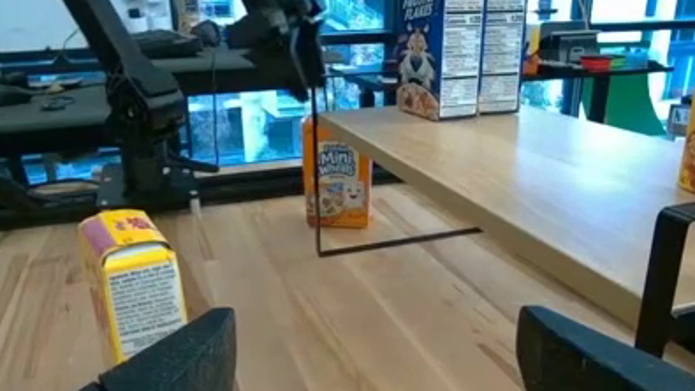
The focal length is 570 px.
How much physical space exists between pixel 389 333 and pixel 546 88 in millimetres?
3018

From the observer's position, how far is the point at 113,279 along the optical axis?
0.287 metres

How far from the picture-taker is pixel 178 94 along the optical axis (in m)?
0.706

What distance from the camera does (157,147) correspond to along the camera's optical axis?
2.316ft

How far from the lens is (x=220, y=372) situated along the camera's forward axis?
92 mm

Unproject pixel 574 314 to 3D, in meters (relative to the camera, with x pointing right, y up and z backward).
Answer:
(0.188, -0.099, -0.472)

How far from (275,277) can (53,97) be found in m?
0.901

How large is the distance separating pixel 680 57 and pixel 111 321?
4.096m

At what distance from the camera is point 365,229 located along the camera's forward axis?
656 millimetres

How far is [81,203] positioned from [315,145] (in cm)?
33.4

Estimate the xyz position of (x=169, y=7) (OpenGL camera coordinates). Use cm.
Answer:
(-52.0, 54.5, -168.0)

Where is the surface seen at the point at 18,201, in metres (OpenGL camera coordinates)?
(-0.395, -0.007, -0.669)

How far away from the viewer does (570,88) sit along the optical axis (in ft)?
11.129

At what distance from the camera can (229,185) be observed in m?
0.784

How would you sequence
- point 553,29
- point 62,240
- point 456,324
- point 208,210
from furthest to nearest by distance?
point 553,29 > point 208,210 > point 62,240 > point 456,324

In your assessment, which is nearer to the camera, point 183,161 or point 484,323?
point 484,323

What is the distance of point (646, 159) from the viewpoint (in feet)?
1.186

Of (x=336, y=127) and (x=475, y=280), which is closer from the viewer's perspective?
(x=336, y=127)

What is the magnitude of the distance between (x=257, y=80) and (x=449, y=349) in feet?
2.872

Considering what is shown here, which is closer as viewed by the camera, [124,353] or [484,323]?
[124,353]

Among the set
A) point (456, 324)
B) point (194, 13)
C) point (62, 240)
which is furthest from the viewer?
point (194, 13)

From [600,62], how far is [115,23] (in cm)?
239.5

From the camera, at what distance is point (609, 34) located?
3.540 meters
